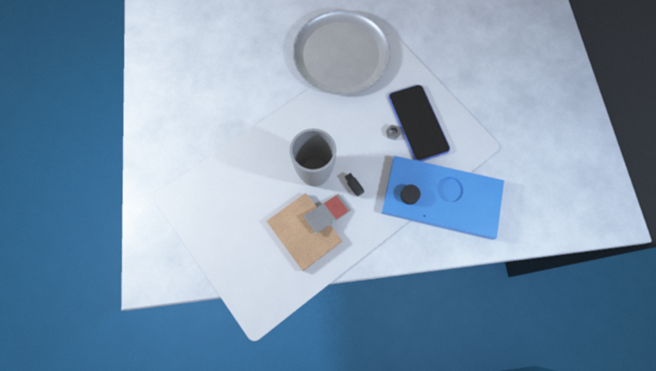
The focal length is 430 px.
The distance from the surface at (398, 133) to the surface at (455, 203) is 0.177 m.
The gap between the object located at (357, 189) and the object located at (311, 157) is 0.027 m.
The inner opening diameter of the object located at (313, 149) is 0.071 m.
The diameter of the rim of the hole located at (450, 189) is 0.050 m.
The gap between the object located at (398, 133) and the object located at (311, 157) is 0.131 m.
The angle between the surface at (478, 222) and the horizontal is 0 deg.
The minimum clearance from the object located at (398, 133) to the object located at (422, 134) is 0.006 m.
